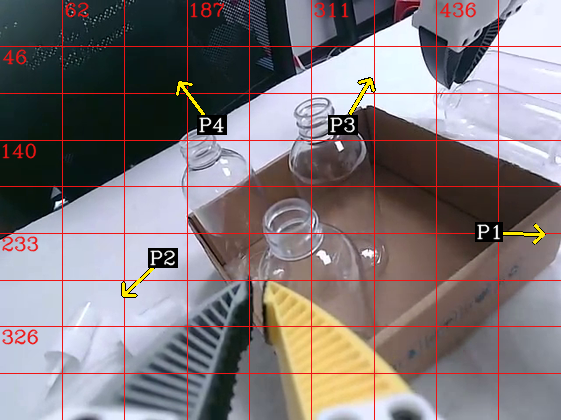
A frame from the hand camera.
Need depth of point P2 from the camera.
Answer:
The camera's distance to point P2 comes out to 34.7 cm.
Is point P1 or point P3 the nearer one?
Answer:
Of the two, point P1 and point P3, the one nearest the camera is point P1.
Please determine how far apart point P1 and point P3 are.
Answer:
The real-world distance between point P1 and point P3 is approximately 31.7 cm.
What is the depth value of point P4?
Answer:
The depth at point P4 is 65.0 cm.
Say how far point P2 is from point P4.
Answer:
distance from point P2 to point P4 is roughly 41.8 cm
